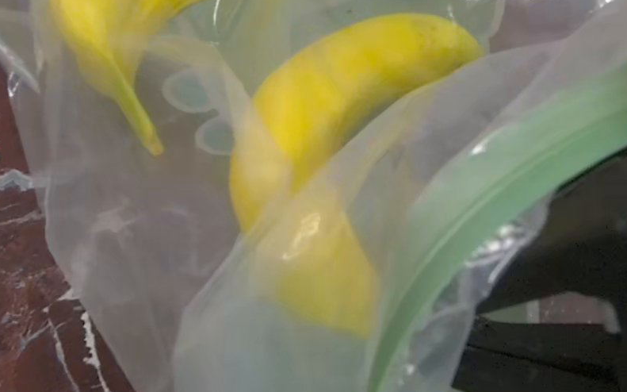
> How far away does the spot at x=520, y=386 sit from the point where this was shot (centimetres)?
about 11.9 cm
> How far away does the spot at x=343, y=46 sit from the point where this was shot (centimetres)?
about 19.9 cm
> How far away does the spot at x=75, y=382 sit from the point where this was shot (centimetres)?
about 19.1 cm
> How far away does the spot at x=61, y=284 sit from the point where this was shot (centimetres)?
about 20.6 cm
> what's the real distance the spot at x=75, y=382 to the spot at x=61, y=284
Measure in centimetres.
about 3.4 cm
